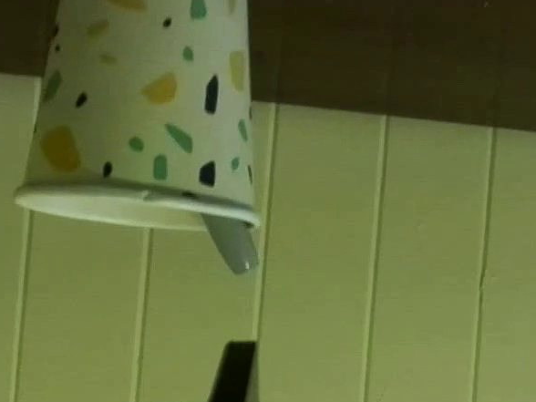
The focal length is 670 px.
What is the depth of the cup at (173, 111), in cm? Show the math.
Real size ~ 7.1 cm
Edge pixels: (36, 111), (251, 111)
Size in pixels = 251 - 36 = 215 px
Distance from the camera = focal length * real size / size in pixels = 670 * 7.1 / 215 = 22.1 cm
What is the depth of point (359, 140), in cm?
48.7
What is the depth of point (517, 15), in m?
0.316
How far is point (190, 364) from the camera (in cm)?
47.6
